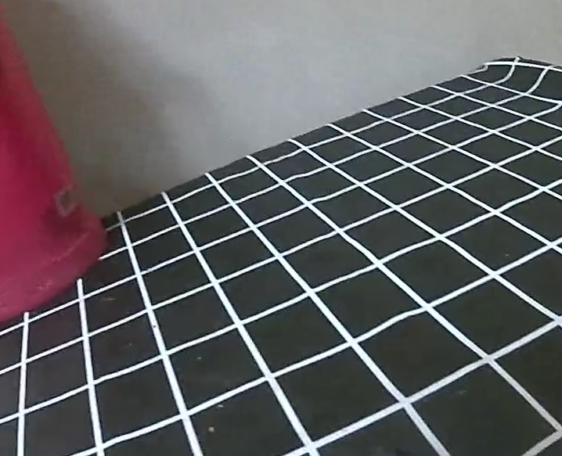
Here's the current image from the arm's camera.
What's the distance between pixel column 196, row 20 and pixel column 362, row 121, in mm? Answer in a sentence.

distance from pixel column 196, row 20 to pixel column 362, row 121 is roughly 163 mm

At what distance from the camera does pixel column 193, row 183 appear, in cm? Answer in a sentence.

The z-distance from the camera to pixel column 193, row 183 is 46.8 cm.

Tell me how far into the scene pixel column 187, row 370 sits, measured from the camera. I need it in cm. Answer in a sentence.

Pixel column 187, row 370 appears at a camera distance of 25.6 cm.

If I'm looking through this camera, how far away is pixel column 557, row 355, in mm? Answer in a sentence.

The depth of pixel column 557, row 355 is 202 mm.

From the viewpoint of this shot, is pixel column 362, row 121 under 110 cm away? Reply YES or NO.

YES

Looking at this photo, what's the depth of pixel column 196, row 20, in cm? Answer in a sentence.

Pixel column 196, row 20 lies at roughly 45.6 cm from the camera.

